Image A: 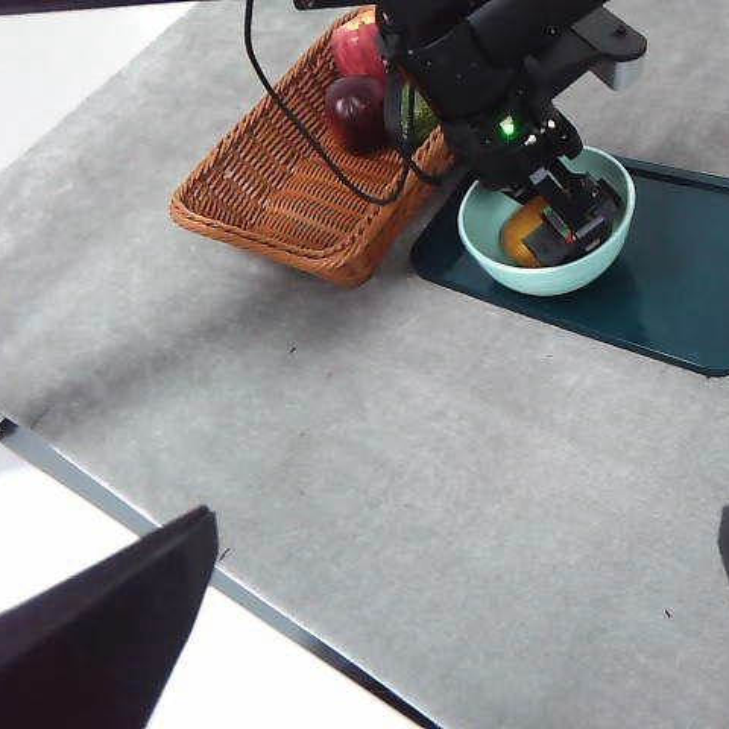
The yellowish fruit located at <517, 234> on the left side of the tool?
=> no
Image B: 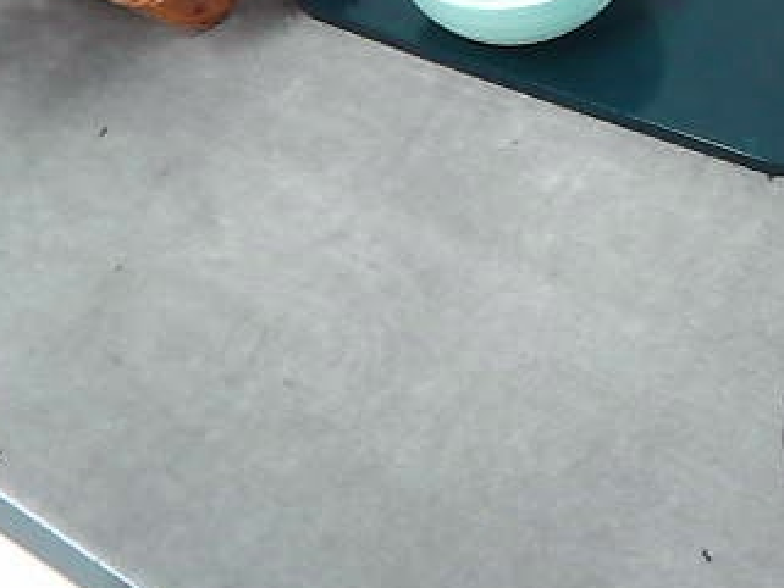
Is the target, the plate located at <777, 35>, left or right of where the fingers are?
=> right
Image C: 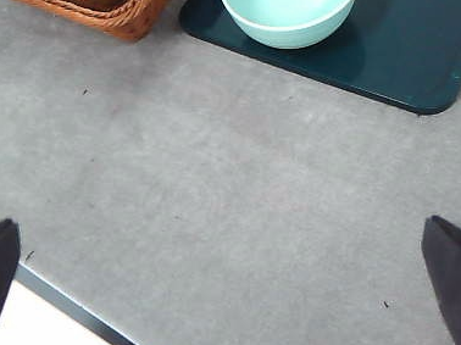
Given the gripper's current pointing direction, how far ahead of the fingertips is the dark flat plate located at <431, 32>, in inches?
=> 13.9
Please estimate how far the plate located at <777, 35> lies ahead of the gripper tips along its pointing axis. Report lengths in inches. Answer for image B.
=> 13.6
